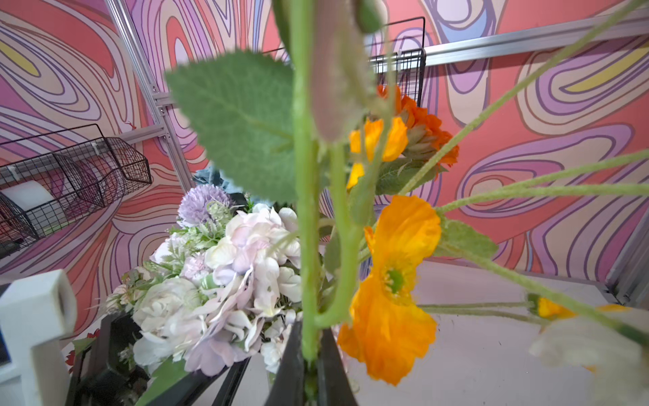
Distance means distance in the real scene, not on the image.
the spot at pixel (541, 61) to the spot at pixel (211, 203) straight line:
58 centimetres
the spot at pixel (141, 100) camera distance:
73 centimetres
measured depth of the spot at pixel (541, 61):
40 centimetres
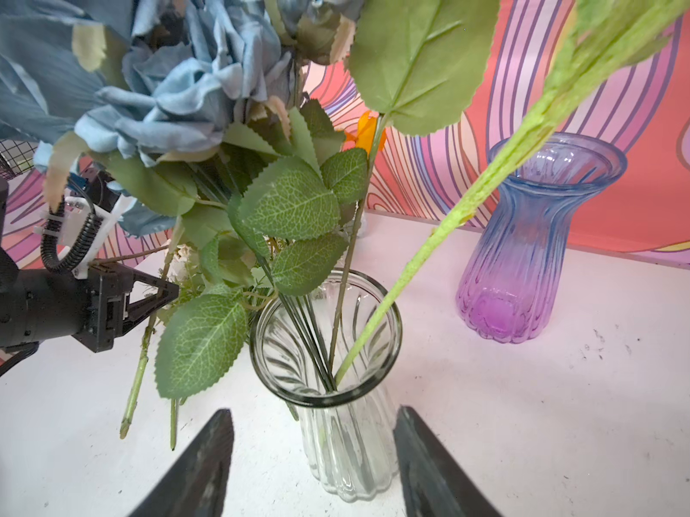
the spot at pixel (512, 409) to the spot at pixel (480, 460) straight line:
7 centimetres
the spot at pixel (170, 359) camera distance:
13 centimetres
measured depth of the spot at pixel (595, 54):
11 centimetres
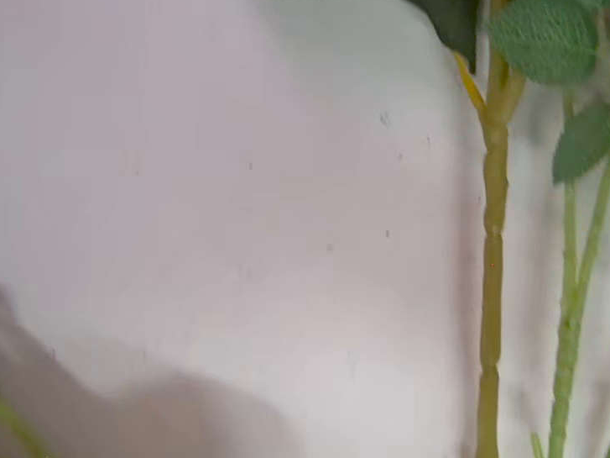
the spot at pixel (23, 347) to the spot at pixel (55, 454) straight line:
3 centimetres
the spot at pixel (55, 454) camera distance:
20 centimetres
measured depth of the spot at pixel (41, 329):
21 centimetres
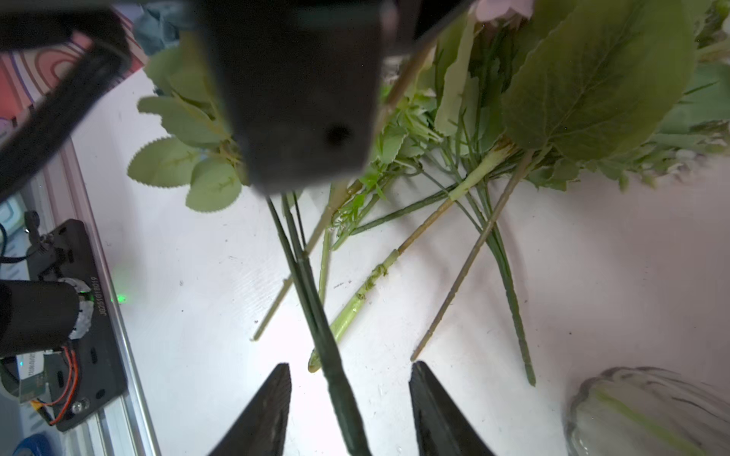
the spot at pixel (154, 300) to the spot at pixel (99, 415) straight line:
11 centimetres
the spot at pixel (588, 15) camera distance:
12 centimetres
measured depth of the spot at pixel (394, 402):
21 centimetres
